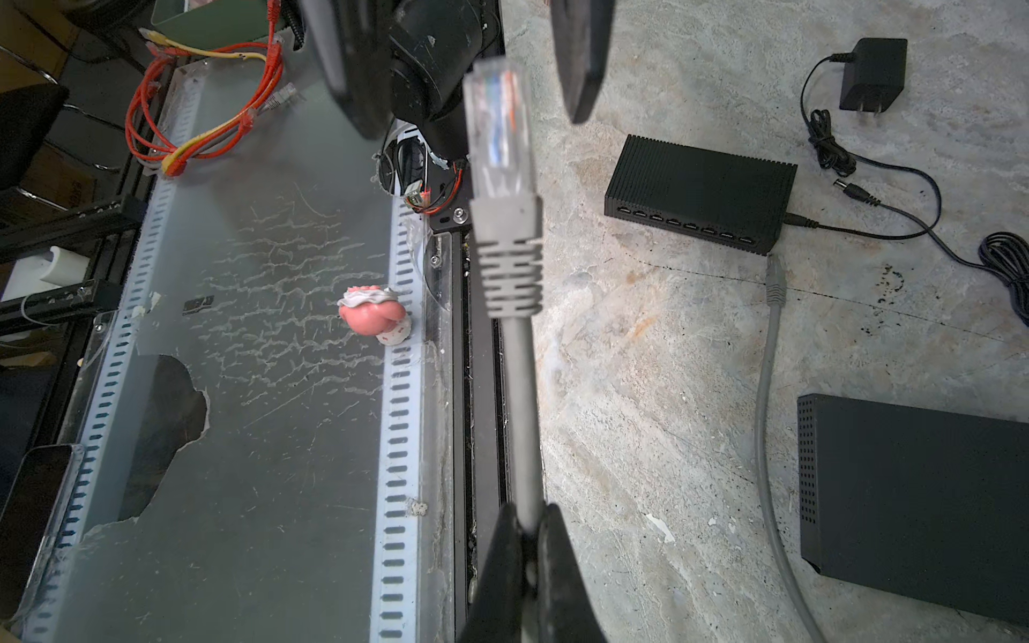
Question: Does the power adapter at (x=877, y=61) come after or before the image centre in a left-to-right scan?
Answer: After.

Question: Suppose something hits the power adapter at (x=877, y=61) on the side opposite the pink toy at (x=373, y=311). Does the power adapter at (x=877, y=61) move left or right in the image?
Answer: Left.

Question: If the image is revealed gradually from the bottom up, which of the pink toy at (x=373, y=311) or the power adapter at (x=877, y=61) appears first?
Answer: The pink toy.

